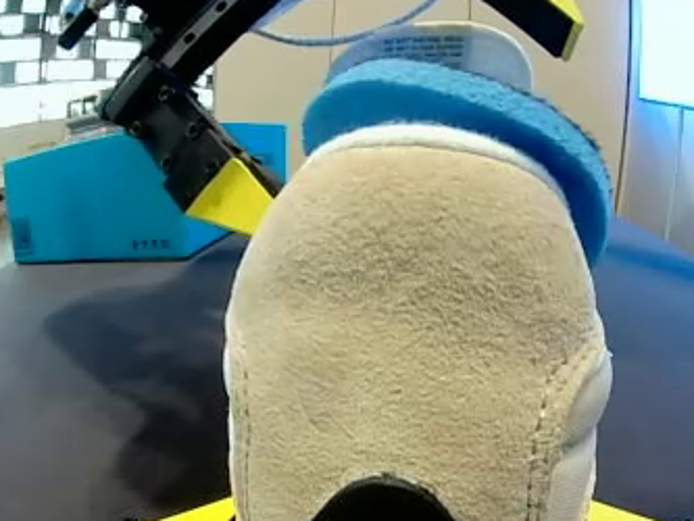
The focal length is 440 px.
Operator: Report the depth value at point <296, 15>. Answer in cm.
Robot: Point <296, 15> sits about 238.8 cm away.
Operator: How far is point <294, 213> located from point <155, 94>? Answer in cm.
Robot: The distance is about 9.3 cm.
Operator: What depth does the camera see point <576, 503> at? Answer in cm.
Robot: It's 6.7 cm away.
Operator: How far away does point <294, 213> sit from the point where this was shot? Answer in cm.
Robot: The camera is 7.8 cm from point <294, 213>.
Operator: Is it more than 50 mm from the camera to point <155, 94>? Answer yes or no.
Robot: Yes.
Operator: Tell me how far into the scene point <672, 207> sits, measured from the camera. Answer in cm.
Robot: Estimated at 178.9 cm.
